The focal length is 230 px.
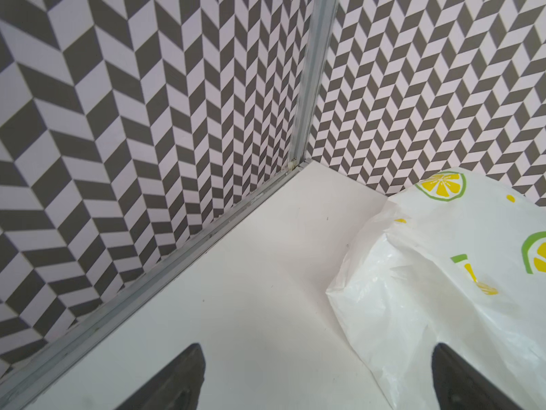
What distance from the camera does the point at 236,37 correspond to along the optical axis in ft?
0.97

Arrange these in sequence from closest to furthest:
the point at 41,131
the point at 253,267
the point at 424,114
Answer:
the point at 41,131 → the point at 253,267 → the point at 424,114

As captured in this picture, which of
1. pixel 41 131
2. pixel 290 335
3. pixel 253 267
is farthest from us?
pixel 253 267

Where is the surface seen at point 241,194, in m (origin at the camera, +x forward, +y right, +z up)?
(0.437, -0.054, 0.016)

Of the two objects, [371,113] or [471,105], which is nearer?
[471,105]

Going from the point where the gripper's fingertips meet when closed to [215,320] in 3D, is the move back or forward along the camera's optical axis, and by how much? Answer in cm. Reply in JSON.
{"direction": "forward", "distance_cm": 15.7}

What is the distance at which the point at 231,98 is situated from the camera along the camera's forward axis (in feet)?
1.08

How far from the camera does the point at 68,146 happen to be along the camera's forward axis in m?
0.21

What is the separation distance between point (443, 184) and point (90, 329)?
443 mm

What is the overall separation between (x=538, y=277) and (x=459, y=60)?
13.48 inches

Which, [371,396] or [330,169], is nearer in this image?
[371,396]

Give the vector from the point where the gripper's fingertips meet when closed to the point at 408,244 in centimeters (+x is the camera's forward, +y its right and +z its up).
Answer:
(7.4, 9.3, 2.7)

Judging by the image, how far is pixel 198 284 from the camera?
0.915 feet

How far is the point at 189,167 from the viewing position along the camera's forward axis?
0.32 meters

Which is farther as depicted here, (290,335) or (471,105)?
(471,105)

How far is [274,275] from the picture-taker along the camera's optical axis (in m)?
0.30

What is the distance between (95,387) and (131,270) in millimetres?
122

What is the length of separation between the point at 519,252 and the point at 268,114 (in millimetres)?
384

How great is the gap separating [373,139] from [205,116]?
0.34m

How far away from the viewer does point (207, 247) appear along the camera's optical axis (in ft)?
1.07

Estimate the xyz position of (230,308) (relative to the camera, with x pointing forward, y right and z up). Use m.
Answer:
(0.259, -0.046, -0.109)

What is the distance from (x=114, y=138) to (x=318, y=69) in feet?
1.21

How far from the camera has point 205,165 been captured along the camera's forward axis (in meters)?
0.34

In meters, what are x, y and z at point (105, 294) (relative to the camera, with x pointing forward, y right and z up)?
(0.288, -0.189, -0.097)

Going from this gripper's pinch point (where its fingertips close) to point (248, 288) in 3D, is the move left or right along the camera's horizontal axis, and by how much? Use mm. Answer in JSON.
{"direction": "left", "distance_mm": 40}

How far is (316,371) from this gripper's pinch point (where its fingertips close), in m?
0.16

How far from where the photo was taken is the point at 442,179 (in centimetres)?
29.0
